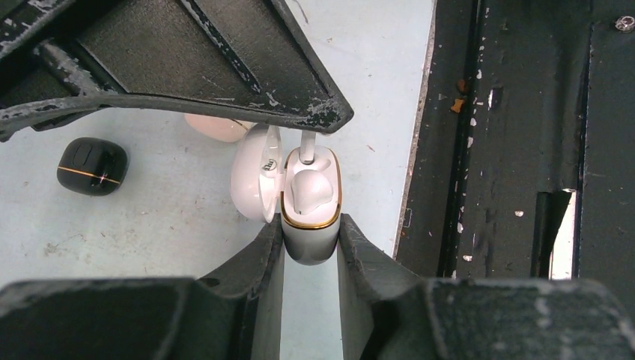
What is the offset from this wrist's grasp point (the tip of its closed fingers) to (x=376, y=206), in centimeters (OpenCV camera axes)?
(3.8, -0.1, 5.6)

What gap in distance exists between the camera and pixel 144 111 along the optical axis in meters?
0.27

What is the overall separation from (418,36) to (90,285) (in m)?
0.24

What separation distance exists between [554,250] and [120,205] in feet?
0.97

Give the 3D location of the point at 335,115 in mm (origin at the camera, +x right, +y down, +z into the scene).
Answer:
(6, -25, 122)

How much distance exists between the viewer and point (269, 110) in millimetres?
114

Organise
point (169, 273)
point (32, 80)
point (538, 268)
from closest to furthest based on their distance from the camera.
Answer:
point (32, 80)
point (538, 268)
point (169, 273)

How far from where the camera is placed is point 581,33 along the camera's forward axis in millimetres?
196

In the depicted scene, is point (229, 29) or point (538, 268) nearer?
point (229, 29)

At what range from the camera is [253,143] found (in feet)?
0.39

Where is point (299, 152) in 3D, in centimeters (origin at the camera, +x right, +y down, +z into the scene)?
(-0.8, -1.1, 12.7)

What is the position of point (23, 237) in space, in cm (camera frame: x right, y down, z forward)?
(-25.0, 4.8, 26.9)

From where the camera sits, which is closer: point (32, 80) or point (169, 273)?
point (32, 80)

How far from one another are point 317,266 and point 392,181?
7.2 cm

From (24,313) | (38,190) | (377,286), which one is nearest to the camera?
(24,313)

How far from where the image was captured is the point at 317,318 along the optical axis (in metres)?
0.20

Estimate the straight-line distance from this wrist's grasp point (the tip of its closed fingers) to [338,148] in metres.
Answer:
0.08

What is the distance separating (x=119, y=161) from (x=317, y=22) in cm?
18.8

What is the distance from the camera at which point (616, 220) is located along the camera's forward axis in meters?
0.17

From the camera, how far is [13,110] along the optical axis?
84 millimetres

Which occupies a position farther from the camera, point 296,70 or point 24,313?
point 296,70

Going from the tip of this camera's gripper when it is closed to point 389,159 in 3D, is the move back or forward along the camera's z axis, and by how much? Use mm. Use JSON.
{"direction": "forward", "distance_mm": 62}

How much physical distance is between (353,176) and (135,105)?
0.465 feet

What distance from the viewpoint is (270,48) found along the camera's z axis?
0.11 metres

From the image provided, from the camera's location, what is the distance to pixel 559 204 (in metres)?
0.18

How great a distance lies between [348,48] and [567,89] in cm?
14.3

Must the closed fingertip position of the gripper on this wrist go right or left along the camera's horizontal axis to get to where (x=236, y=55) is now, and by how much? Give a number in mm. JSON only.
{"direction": "left", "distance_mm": 25}
